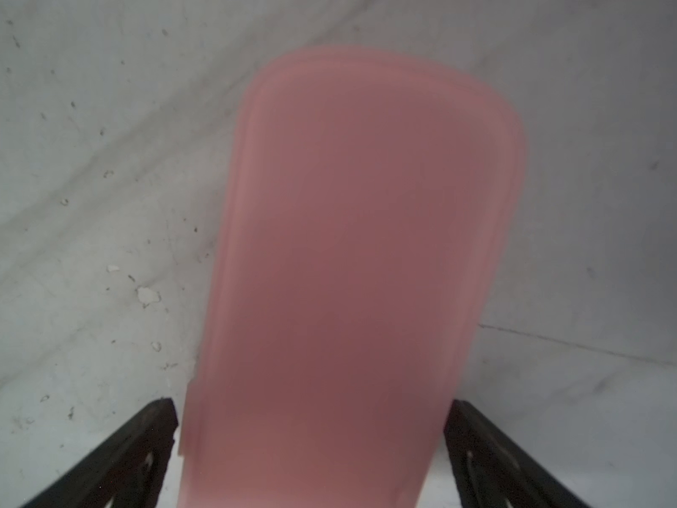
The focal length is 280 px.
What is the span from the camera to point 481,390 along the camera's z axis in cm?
10.2

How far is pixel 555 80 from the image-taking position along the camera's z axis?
0.087 meters

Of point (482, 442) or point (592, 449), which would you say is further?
point (592, 449)

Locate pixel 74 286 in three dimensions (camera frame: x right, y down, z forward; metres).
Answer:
(-0.099, 0.011, 0.097)

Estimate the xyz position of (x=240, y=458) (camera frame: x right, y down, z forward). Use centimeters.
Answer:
(-3.8, 7.3, 10.6)

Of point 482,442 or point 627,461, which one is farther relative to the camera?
point 627,461

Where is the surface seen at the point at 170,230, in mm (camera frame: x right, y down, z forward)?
(-59, -7, 94)

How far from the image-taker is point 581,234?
94 mm

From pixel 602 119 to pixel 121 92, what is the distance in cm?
14.7

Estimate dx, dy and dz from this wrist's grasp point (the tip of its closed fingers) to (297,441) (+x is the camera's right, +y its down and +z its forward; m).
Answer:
(-0.007, 0.014, 0.010)

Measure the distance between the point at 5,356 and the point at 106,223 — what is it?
7.2 centimetres

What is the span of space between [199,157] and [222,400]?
0.267ft

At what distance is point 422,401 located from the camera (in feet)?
0.336

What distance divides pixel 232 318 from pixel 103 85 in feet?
0.276

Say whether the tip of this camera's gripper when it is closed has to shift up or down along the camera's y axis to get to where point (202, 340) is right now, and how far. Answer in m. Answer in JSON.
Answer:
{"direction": "up", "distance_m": 0.021}

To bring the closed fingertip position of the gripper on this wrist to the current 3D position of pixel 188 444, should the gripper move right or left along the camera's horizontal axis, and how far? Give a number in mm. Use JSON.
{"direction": "left", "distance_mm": 50}

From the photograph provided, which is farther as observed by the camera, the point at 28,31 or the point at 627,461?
the point at 627,461

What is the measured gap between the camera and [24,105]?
8.7 centimetres

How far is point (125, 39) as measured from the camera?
85mm

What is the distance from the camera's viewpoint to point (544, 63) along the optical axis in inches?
3.41

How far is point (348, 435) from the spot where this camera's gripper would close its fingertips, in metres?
0.019

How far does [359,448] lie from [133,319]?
95mm

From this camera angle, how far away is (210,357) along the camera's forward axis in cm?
10.0

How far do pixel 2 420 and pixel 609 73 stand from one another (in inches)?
9.64

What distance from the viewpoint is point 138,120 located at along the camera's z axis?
88 mm
